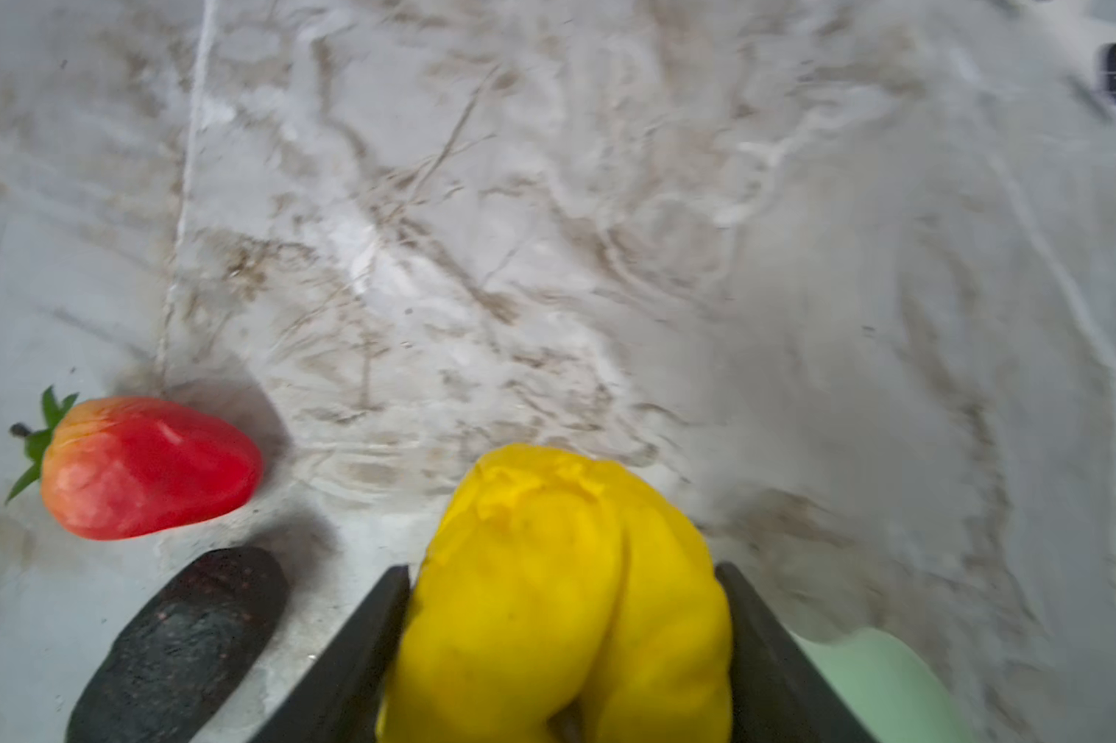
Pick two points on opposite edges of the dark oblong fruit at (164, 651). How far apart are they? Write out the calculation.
Real size ≈ 4.4 cm
Edges: (130, 622), (223, 700)
Apparent size = √((223 − 130)² + (700 − 622)²) = 121 px
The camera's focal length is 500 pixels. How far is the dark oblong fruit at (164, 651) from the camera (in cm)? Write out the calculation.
Depth = focal length × real size / apparent size = 500 × 4.4 / 121 = 18.2 cm
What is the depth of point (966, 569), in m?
0.265
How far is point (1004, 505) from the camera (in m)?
0.272
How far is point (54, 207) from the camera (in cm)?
24.6
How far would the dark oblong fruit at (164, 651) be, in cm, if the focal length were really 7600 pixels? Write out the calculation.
Depth = focal length × real size / apparent size = 7600 × 4.4 / 121 = 276.4 cm
